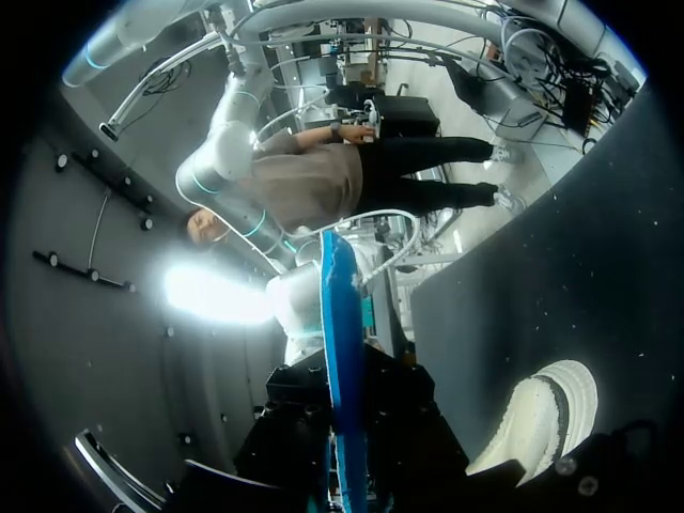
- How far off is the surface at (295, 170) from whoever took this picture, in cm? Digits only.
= 84
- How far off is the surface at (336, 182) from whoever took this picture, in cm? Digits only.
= 90
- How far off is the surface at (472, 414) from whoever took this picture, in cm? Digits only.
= 28
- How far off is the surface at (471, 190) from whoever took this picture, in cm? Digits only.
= 111
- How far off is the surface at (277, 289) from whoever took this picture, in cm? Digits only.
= 36
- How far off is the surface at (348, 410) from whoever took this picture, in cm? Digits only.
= 7
